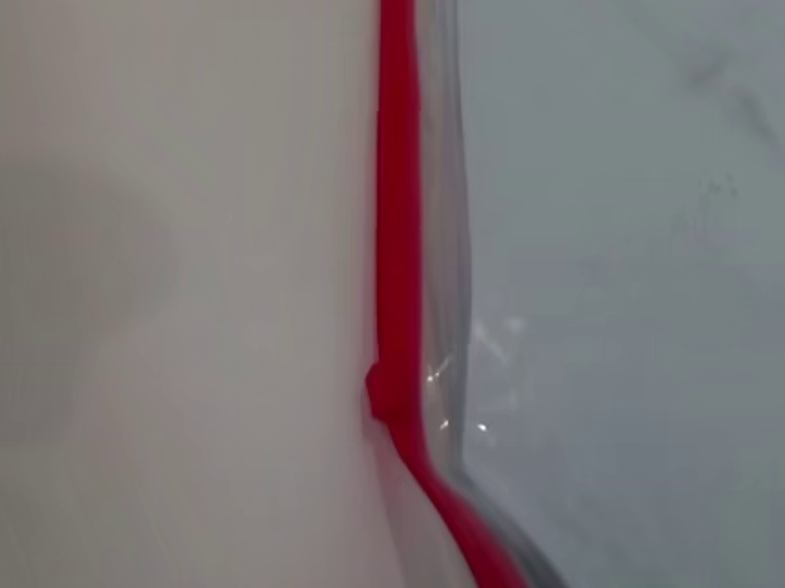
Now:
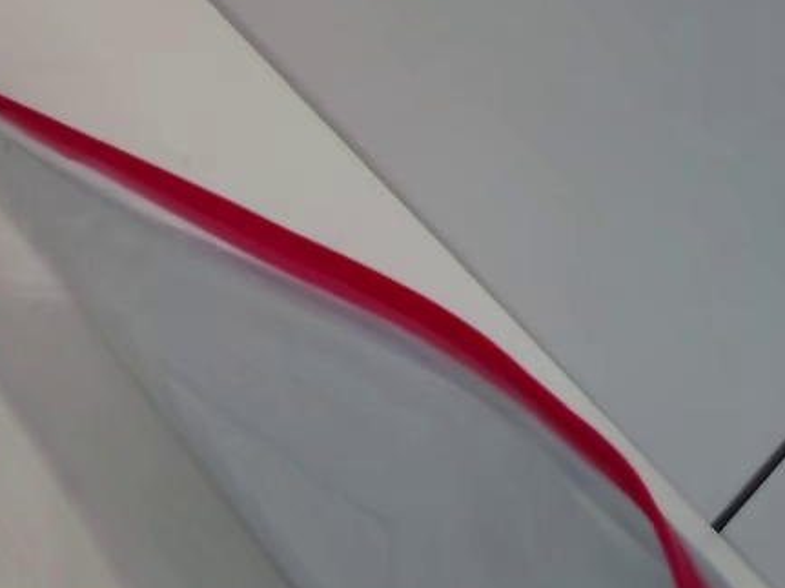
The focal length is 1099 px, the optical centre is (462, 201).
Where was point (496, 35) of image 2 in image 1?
out of view
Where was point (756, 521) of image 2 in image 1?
out of view
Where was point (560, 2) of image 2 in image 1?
out of view
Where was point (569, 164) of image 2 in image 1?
out of view
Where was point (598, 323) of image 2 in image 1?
out of view
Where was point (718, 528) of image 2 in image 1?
out of view
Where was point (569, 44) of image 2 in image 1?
out of view
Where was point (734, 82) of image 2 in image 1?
out of view
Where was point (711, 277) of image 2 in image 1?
out of view
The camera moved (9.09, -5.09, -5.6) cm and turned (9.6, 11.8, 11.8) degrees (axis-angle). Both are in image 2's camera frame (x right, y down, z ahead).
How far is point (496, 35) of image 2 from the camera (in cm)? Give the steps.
In image 1: out of view, so can't triangulate
Estimated depth: about 48.4 cm
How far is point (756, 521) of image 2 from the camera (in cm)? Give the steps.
In image 1: out of view, so can't triangulate
Estimated depth: about 43.4 cm
